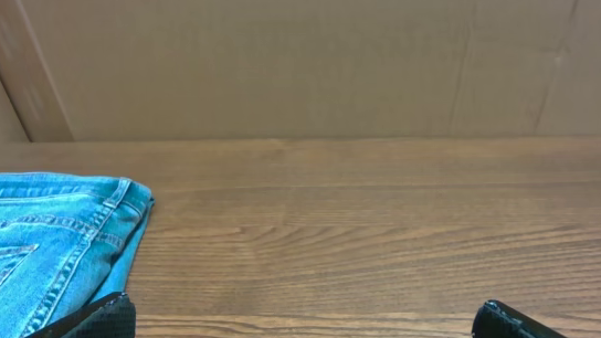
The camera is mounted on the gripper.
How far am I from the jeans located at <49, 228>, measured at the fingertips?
32.8 cm
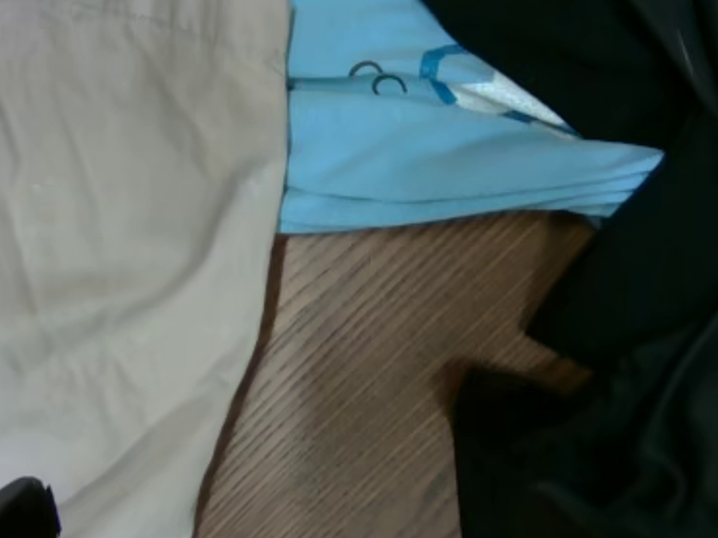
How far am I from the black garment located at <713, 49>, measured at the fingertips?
23.2 cm
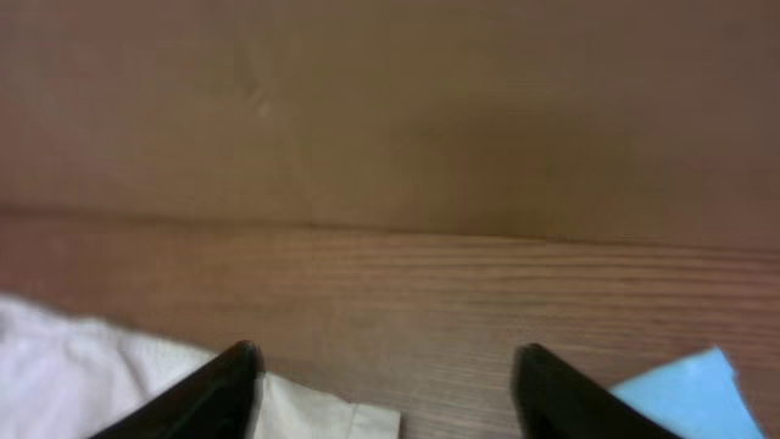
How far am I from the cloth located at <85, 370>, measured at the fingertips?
30.8 cm
